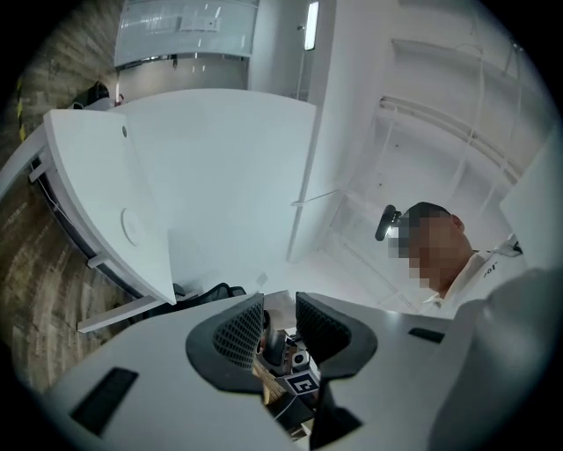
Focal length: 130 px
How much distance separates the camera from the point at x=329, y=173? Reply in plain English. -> The camera sees the point at x=329, y=173 at a depth of 1.62 metres.
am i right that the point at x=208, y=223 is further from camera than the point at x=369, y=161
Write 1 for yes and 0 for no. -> 0
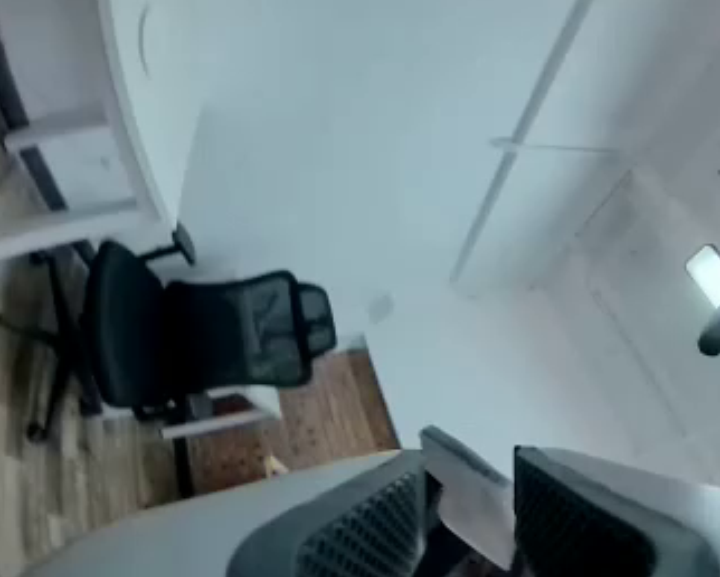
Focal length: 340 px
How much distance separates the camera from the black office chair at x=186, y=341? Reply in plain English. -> The camera sees the black office chair at x=186, y=341 at a depth of 1.42 metres.
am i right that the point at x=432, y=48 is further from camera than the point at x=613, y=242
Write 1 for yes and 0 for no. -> 0
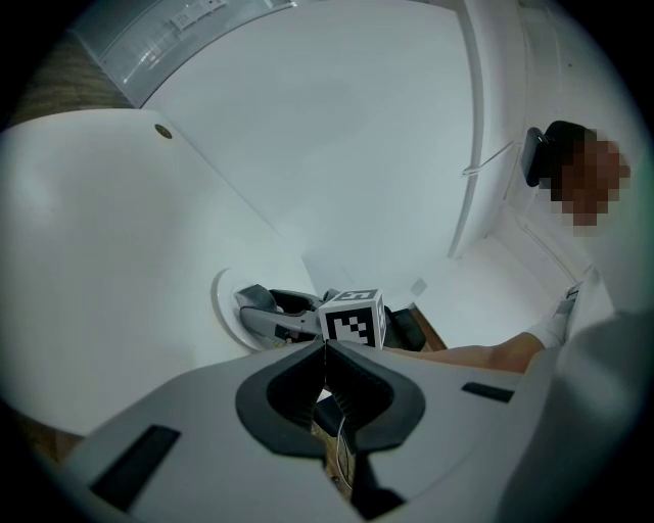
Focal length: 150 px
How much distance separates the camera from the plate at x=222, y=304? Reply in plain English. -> The camera sees the plate at x=222, y=304 at a depth of 0.19 metres.
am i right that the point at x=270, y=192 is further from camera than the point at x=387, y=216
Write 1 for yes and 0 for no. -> 0
